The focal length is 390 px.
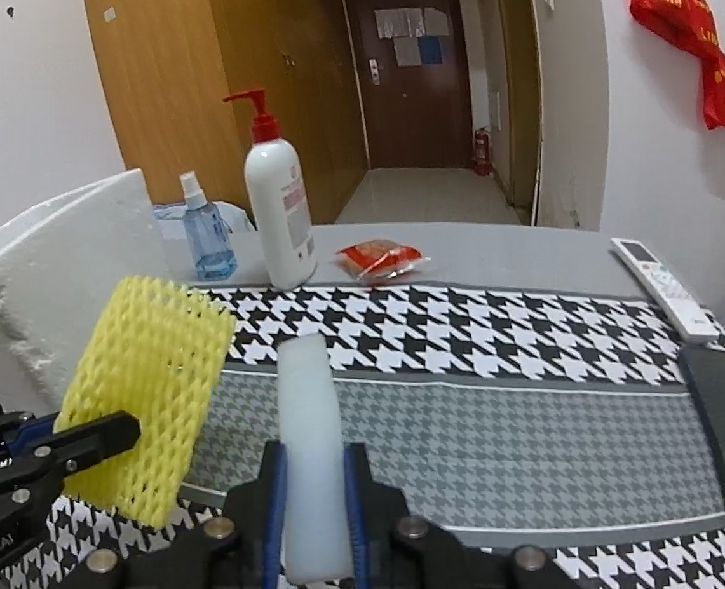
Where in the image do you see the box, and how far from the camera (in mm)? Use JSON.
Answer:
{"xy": [60, 277], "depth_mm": 196}

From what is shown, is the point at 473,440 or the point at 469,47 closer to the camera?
the point at 473,440

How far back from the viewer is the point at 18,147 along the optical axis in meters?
0.87

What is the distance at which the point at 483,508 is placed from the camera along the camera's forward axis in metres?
0.18

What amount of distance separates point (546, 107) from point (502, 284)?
1.73m

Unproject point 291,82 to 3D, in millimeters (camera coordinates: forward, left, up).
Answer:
(1810, 328, 1130)

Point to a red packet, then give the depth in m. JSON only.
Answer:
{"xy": [380, 256], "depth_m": 0.378}

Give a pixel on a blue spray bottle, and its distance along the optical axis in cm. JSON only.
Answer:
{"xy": [203, 232], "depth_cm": 40.4}

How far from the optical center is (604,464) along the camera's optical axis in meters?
0.19

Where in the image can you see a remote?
(660,290)

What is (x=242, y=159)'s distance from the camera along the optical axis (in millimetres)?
1377

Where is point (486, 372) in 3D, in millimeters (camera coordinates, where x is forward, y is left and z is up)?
(266, -90, -53)

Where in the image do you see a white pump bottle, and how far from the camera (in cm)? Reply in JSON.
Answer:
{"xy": [279, 201], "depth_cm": 34.1}

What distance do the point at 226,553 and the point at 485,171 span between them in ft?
12.34

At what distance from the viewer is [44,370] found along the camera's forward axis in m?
0.18

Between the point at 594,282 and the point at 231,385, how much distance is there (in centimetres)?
36.5

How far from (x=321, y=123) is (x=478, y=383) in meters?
2.40

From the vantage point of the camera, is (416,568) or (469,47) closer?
(416,568)

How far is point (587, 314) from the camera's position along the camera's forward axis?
0.31m

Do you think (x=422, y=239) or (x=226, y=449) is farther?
(x=422, y=239)

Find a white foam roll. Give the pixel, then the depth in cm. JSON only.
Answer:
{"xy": [311, 429], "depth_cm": 12.4}

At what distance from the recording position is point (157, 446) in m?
0.15

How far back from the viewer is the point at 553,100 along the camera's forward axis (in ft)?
4.81
